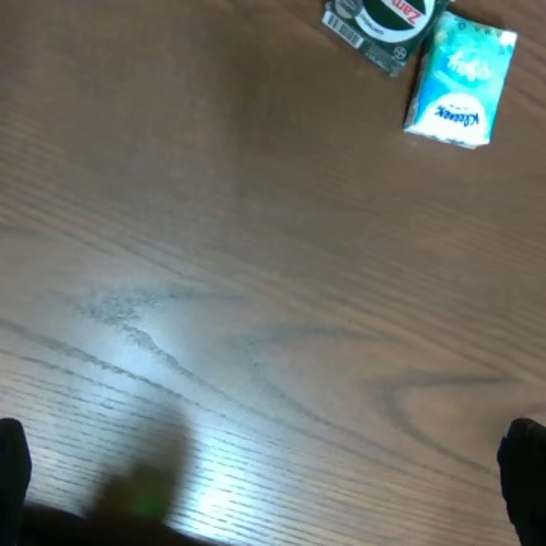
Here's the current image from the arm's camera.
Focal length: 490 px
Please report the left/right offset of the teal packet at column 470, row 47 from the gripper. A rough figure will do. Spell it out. Fourteen centimetres right.
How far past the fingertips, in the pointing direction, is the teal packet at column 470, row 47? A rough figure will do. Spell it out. Twenty-seven centimetres.
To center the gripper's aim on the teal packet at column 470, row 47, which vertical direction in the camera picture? Up.
